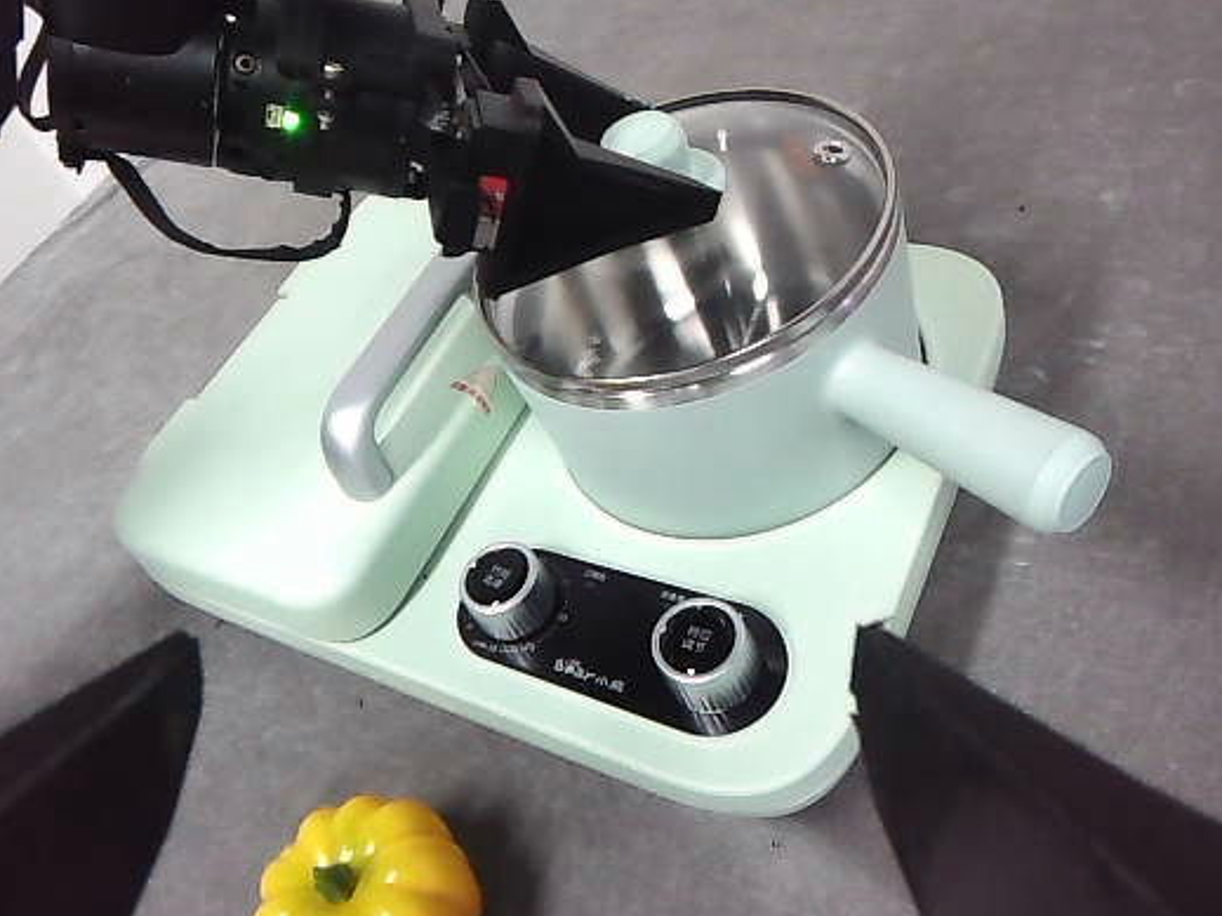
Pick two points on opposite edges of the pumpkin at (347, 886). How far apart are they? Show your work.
Real span: about 8.0 cm
Endpoints: (260, 886), (479, 886)
Span in pixels = 479 - 260 = 219 px
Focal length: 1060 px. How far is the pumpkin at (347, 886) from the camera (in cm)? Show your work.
Depth = focal length * real span / span in pixels = 1060 * 8.0 / 219 = 38.7 cm
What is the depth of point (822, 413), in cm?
35.6
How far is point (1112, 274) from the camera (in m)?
0.480
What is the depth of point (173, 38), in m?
0.304
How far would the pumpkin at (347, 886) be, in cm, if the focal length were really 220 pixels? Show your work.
Depth = focal length * real span / span in pixels = 220 * 8.0 / 219 = 8.0 cm
